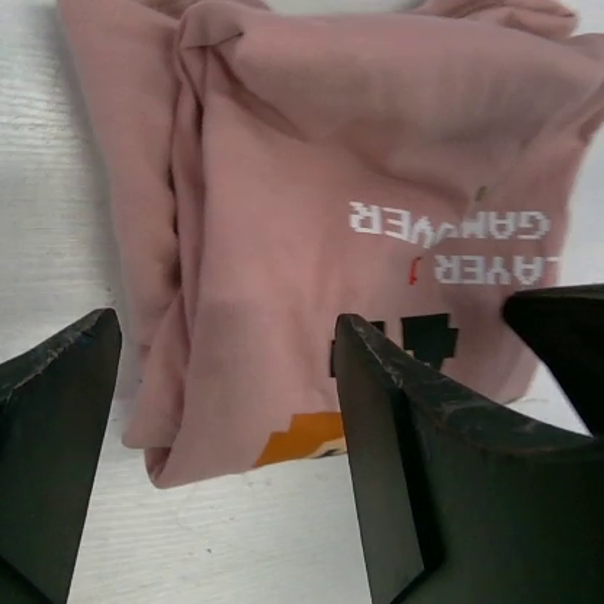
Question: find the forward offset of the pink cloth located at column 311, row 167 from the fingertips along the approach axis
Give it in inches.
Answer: 3.1

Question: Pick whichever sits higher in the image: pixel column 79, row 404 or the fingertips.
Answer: The fingertips.

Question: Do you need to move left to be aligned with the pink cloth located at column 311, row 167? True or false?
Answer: False.

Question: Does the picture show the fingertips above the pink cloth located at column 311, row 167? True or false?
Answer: False.

